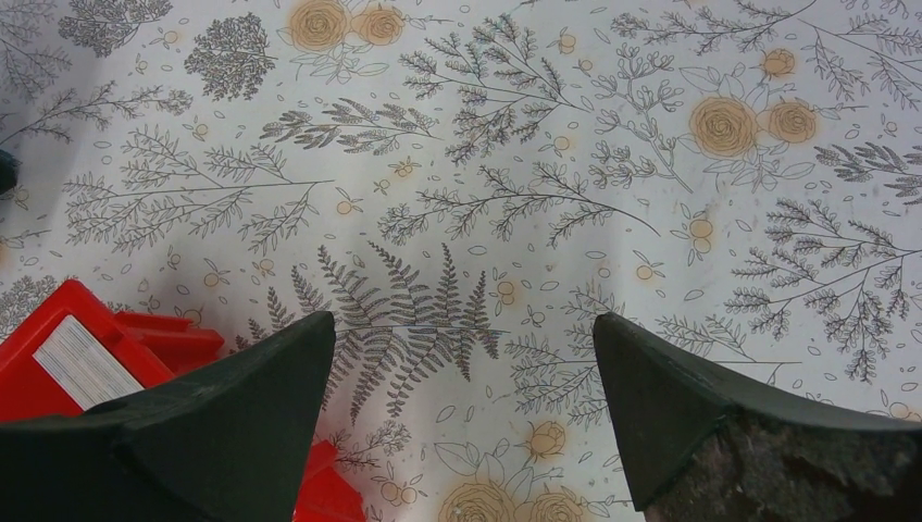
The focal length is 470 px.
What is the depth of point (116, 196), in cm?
28.6
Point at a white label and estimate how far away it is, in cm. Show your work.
Location: (72, 356)
Edges: (65, 391), (107, 350)
Span in pixels = sqrt((107 - 65)^2 + (391 - 350)^2) = 59 px
Real span: about 2.2 cm
Distance from the camera = focal length * real span / span in pixels = 470 * 2.2 / 59 = 17.5 cm
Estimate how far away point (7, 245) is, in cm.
28.3
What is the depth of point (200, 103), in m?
0.296
